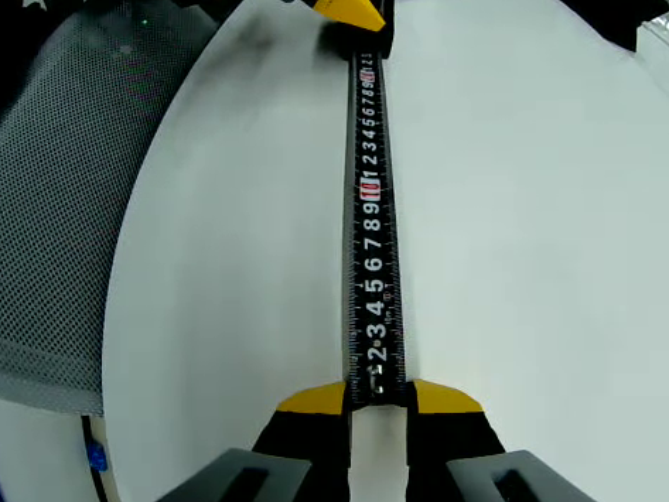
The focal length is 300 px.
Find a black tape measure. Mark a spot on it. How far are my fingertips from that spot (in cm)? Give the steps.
Where the fingertips would meet: at (389, 370), depth ~ 12.5 cm
Black tape measure: at (375, 345), depth ~ 11.3 cm
Ahead = object depth - fingertip depth = 11.3 - 12.5 = -1.2 cm
Right of the fingertips ~ -0.6 cm
Down from the fingertips ~ -1.8 cm
Straight-line distance = sqrt(ahead**2 + right**2 + down**2) = sqrt((-1.2)**2 + (-0.6)**2 + (-1.8)**2) = 2.2 cm
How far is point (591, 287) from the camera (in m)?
0.14
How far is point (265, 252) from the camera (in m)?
0.15
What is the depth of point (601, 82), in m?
0.21
